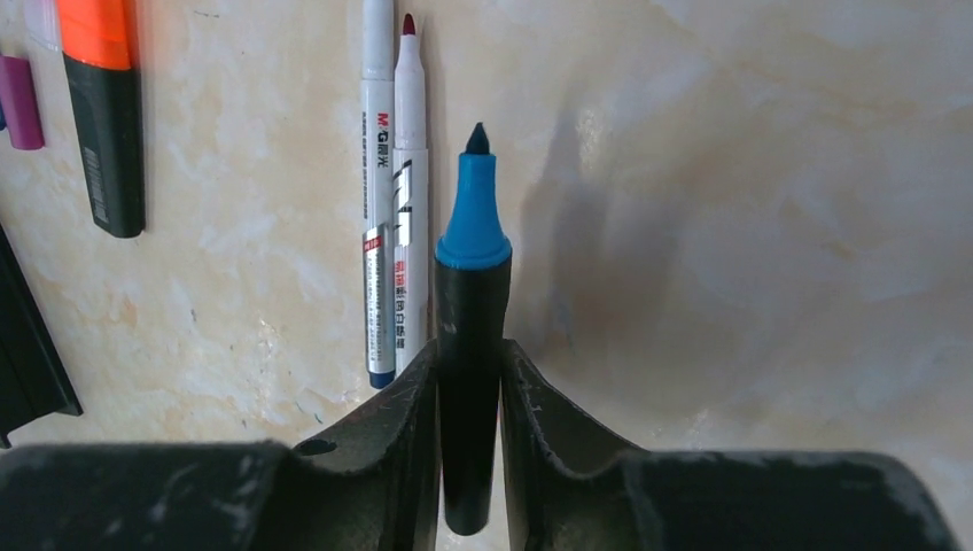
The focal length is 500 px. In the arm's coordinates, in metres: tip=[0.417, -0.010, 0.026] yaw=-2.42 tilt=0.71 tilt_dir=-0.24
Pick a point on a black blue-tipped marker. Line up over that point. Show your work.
Black blue-tipped marker: pixel (471, 299)
Spot straight below the gripper: (485, 337)
Offset right in the image: about 0.017 m (measured in the arm's xy plane; from this camera angle, the point appears left of the landing spot)
Offset up in the image: about 0.028 m
Image right, in the arm's axes = (cos(yaw), sin(yaw)) = (cos(-2.42), sin(-2.42)) = (-0.751, -0.661)
Image up, in the arm's axes = (-sin(yaw), cos(yaw)) = (0.661, -0.751)
Move = offset right * image right + offset up * image up = 0.017 * (-0.751, -0.661) + 0.028 * (0.661, -0.751) = (0.006, -0.032) m
Target = tip + move = (0.417, -0.010) + (0.006, -0.032) = (0.423, -0.042) m
Distance to move = sqrt(0.006^2 + (-0.032)^2) = 0.033 m
Lined up already (within 0.02 m)? 0.033 >= 0.02, so no
